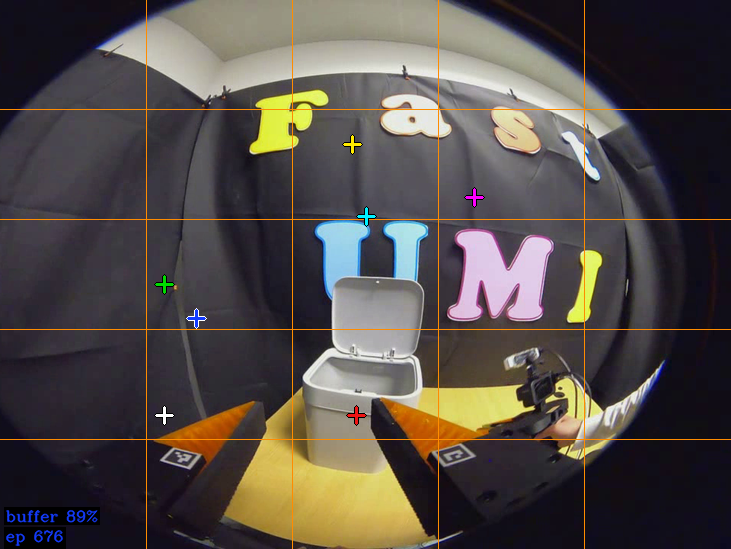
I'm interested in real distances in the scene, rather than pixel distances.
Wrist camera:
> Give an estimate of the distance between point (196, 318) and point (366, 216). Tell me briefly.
Around 68.7 centimeters.
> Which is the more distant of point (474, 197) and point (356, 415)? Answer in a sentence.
It's point (474, 197).
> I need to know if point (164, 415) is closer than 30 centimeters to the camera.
no
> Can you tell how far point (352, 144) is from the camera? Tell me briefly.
Approximately 68.2 centimeters.
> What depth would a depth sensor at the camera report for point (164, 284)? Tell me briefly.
56.2 centimeters, roughly.
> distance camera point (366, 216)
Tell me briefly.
71.2 centimeters.
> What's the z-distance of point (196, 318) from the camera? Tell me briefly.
Looks like 67.8 centimeters.
